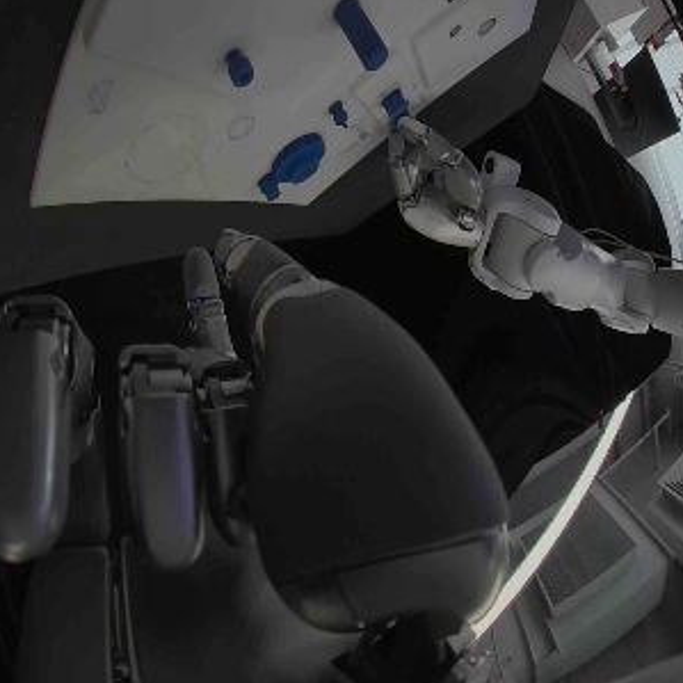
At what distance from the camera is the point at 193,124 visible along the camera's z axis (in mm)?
174

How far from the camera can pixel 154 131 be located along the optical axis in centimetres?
15.5

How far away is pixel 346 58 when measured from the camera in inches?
8.01

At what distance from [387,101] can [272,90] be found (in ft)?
0.51

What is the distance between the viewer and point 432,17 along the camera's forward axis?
0.666ft

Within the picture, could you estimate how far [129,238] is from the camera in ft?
0.83

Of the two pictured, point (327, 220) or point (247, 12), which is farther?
point (327, 220)

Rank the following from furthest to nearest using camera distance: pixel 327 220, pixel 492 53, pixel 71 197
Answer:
pixel 327 220 > pixel 492 53 > pixel 71 197

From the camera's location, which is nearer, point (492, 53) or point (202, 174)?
point (202, 174)

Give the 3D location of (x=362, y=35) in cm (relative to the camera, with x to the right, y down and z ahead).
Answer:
(1.8, -13.5, 13.9)

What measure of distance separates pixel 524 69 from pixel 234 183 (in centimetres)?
51.6

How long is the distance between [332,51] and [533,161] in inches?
55.40

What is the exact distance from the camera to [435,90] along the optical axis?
1.073ft

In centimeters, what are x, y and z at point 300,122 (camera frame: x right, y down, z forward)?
(-3.3, -16.3, 25.4)

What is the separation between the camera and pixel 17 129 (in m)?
0.08

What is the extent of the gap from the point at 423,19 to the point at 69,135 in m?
0.27

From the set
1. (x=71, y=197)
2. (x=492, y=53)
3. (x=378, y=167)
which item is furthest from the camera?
(x=378, y=167)

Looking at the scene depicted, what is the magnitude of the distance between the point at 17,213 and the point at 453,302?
3.933 ft

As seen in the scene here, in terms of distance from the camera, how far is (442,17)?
0.20 m

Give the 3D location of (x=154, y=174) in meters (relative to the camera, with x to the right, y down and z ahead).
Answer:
(-0.142, -0.104, 0.193)

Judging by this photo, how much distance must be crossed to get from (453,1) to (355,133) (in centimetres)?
17.3

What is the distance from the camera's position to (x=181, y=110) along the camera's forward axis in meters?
0.16
